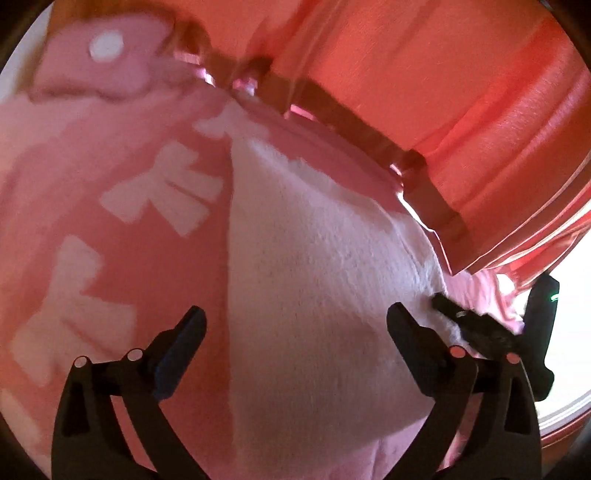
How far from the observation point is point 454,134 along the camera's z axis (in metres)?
0.309

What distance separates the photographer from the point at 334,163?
11.90 inches

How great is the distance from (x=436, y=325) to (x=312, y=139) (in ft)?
0.971

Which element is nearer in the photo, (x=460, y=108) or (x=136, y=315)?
(x=136, y=315)

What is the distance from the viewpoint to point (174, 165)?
0.166 m

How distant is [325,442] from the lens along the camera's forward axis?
0.115 meters

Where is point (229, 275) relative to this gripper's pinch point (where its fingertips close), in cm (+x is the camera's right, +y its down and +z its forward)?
(-4.7, -1.5, 2.4)

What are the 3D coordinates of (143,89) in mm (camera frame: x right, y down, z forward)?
(-186, -192, 177)

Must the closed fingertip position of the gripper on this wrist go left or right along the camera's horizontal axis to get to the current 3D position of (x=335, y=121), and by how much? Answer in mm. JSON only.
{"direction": "right", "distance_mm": 69}

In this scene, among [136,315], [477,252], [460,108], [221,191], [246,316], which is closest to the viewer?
[136,315]

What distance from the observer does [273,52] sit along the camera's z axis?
0.252m

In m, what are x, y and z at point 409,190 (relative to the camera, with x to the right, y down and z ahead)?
(0.235, -0.119, 0.422)

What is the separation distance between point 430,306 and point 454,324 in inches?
1.69

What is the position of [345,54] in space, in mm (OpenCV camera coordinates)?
(72, -289, 243)

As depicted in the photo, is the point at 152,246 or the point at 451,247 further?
the point at 451,247

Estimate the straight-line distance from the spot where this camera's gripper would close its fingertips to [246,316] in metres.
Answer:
0.037

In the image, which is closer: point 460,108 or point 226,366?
point 226,366

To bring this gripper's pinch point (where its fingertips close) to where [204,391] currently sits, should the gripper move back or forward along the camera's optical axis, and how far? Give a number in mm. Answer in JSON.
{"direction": "back", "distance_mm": 25}

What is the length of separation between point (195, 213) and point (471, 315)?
30.4cm

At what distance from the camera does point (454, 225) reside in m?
0.403

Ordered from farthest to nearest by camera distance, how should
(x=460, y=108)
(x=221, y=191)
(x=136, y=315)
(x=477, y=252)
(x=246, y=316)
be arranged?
(x=477, y=252) > (x=460, y=108) > (x=221, y=191) > (x=246, y=316) > (x=136, y=315)

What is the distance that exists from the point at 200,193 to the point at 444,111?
0.395m

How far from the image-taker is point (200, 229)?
0.512 feet

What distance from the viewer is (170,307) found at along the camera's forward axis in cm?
12.0

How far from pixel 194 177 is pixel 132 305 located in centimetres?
11.5

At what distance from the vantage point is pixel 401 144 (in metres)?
0.366

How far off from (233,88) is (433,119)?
0.333 m
